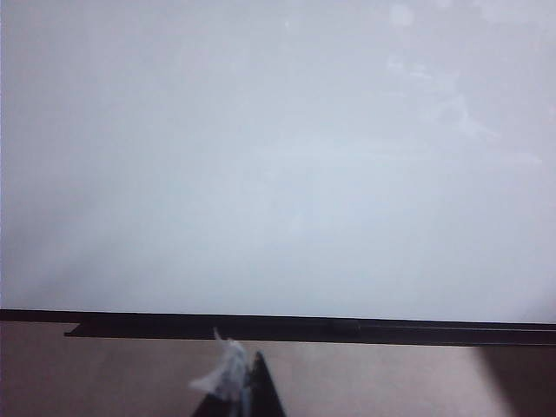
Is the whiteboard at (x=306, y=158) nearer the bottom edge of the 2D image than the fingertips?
no
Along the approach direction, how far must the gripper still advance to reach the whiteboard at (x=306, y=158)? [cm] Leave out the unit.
31.4
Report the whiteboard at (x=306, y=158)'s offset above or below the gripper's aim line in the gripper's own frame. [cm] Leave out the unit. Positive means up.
-7.0
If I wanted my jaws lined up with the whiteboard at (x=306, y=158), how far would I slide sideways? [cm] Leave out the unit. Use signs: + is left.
-2.8
